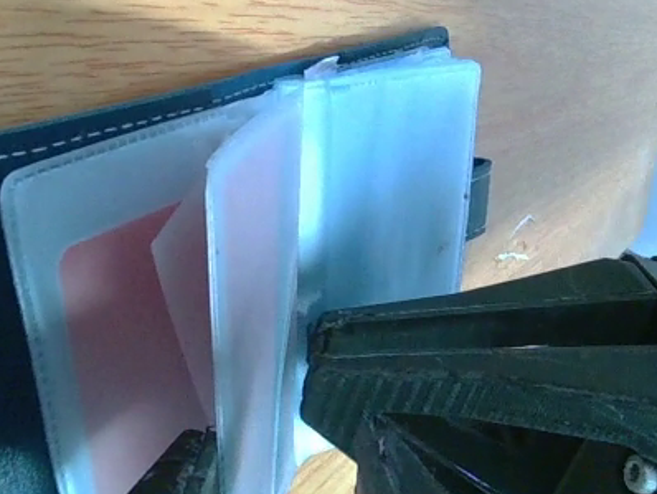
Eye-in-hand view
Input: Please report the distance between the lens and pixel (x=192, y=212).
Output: The depth is 0.114 m.
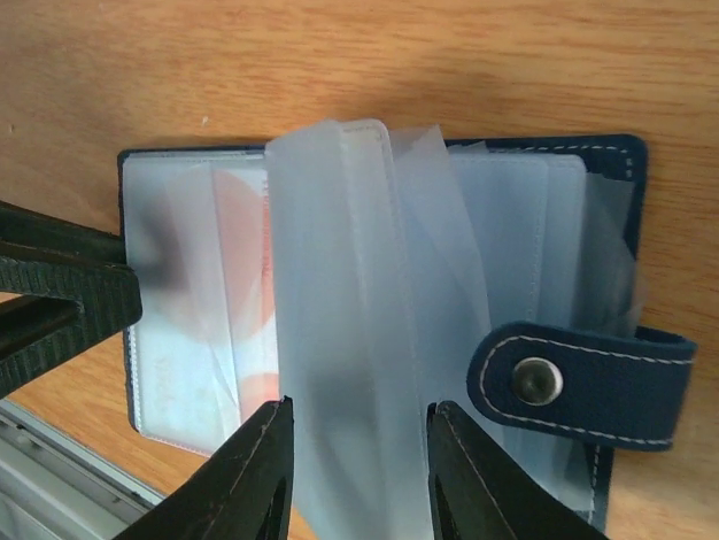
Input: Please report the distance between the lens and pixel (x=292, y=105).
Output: The depth is 0.128 m.
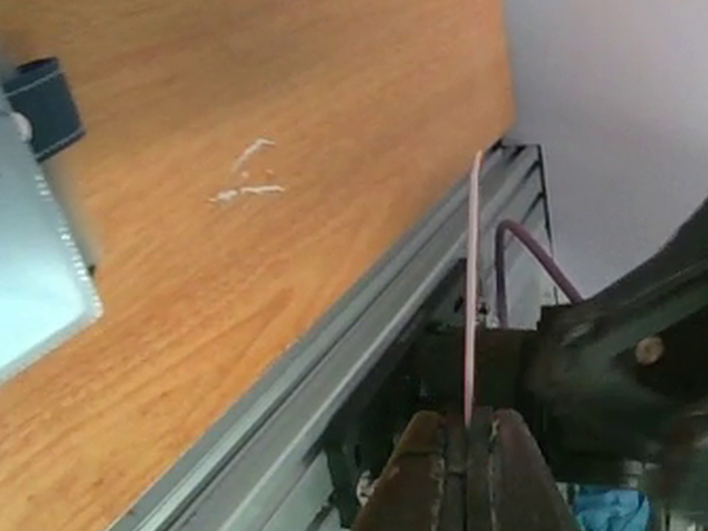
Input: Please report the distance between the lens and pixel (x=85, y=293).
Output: The depth is 0.219 m.
